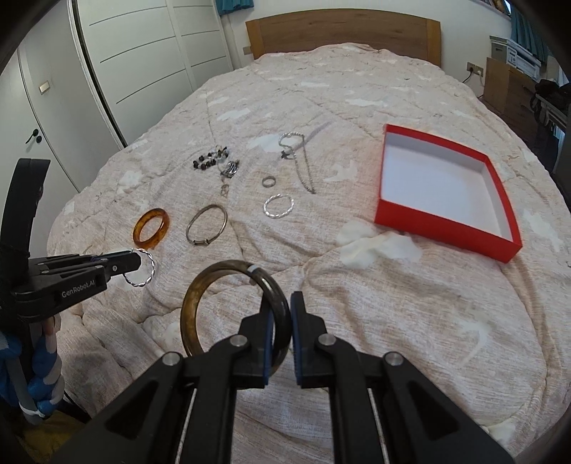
distance from camera to the spot at pixel (254,356) (inches) ... 2.9
the spot at pixel (347,183) camera range (inches) ... 10.7
the spot at pixel (197,80) range from camera (inches) ... 48.7
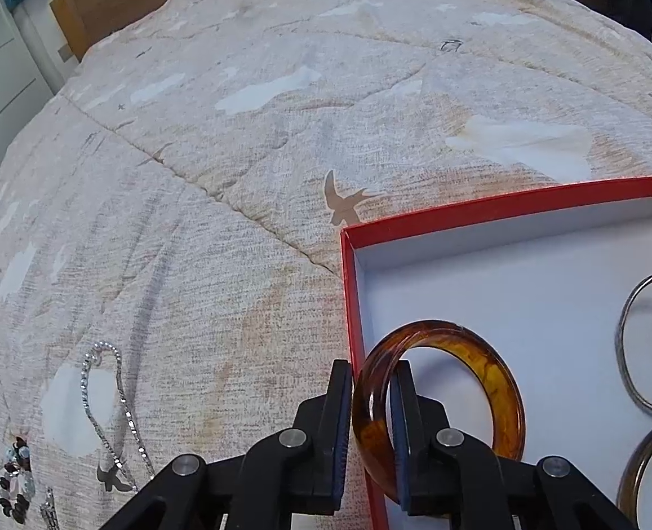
distance from camera to the spot at pixel (514,480) (inches) ... 2.3
the spot at pixel (321,366) camera range (inches) ... 6.0
the spot at pixel (479,400) range from camera (inches) ... 5.0
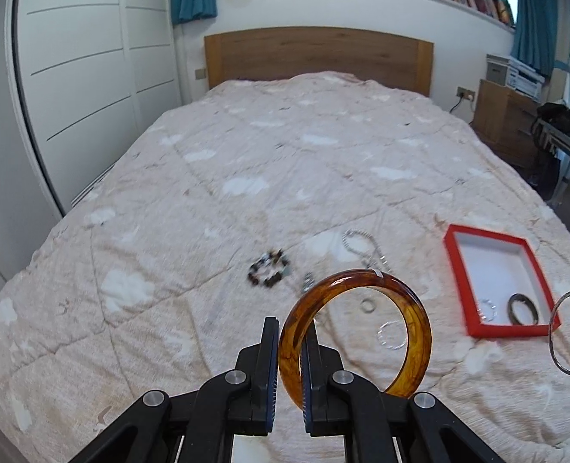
distance from camera to the spot at pixel (431,51) (inches) ... 50.8
the spot at pixel (263,94) camera range (inches) ... 49.6
the spot at pixel (363,223) range from camera (inches) ... 18.0
